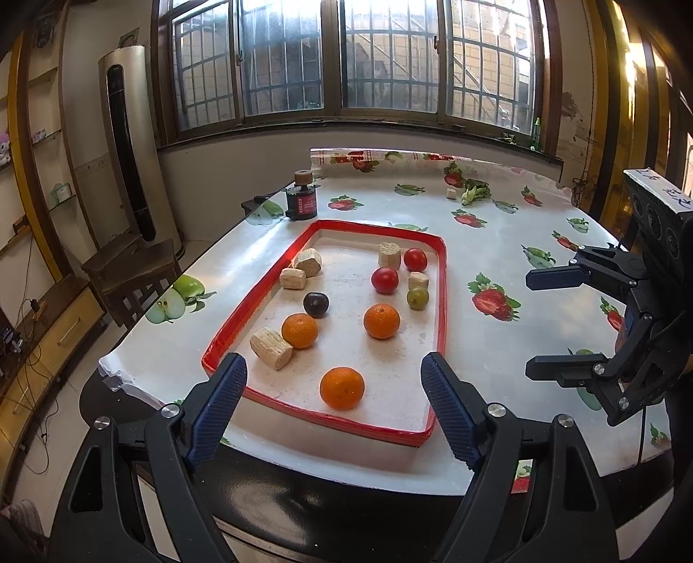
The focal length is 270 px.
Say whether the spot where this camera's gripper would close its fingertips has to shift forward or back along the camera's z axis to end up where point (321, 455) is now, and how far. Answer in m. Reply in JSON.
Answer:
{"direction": "forward", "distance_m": 0.041}

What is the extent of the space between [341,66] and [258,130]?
0.647 meters

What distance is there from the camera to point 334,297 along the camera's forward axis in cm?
31.9

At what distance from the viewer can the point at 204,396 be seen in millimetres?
79

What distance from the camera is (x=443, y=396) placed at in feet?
0.288

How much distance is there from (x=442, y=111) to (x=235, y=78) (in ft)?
4.298

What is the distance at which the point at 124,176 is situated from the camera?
4.180 ft

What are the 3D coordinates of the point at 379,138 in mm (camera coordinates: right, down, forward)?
(257, -799, 1294)

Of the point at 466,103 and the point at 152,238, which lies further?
the point at 152,238

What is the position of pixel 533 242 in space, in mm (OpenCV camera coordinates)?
(409, -85, 427)

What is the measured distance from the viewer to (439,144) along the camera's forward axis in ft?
4.011

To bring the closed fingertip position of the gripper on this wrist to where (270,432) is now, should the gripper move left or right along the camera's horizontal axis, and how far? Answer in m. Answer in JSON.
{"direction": "left", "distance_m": 0.050}

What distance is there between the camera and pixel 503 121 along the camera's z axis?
1162 millimetres

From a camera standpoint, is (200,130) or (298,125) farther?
(200,130)

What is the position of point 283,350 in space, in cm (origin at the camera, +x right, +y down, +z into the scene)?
(-4.4, 5.9, 23.0)

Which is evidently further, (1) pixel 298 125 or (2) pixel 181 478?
(1) pixel 298 125

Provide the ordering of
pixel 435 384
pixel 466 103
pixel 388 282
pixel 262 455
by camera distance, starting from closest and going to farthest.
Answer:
pixel 435 384, pixel 262 455, pixel 388 282, pixel 466 103

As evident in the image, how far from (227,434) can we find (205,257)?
26.9cm

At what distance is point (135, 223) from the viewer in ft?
4.911

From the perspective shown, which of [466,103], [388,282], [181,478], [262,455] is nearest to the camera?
[181,478]

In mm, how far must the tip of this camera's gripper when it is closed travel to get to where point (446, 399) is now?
62

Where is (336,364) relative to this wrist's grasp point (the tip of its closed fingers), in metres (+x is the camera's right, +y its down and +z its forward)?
(0.004, 0.041, 0.113)

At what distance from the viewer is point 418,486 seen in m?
0.146

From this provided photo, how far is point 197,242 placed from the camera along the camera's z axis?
202.4 centimetres

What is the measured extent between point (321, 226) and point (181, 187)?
1.854m

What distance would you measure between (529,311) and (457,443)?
30.9 cm

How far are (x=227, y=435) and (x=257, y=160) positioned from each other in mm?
1668
